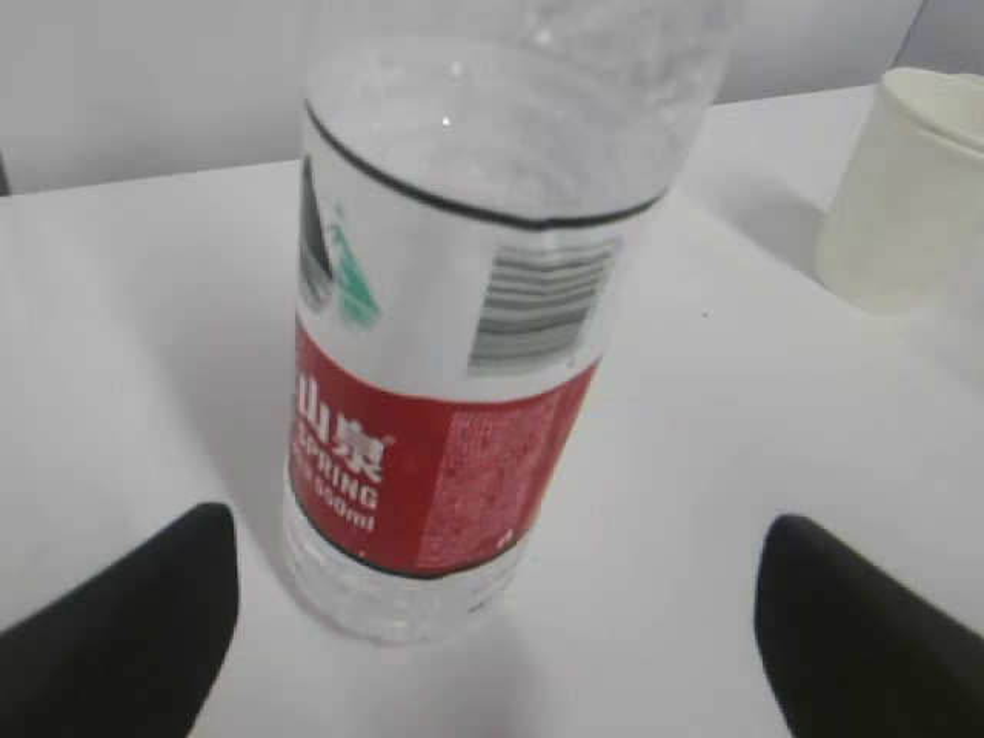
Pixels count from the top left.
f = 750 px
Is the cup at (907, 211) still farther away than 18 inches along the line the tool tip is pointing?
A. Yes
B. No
B
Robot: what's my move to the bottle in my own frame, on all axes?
Left: 0.4 inches / up: 0.5 inches / forward: 0.7 inches
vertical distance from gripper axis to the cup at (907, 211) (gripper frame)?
Up: 0.4 inches
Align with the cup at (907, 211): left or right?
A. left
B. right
B
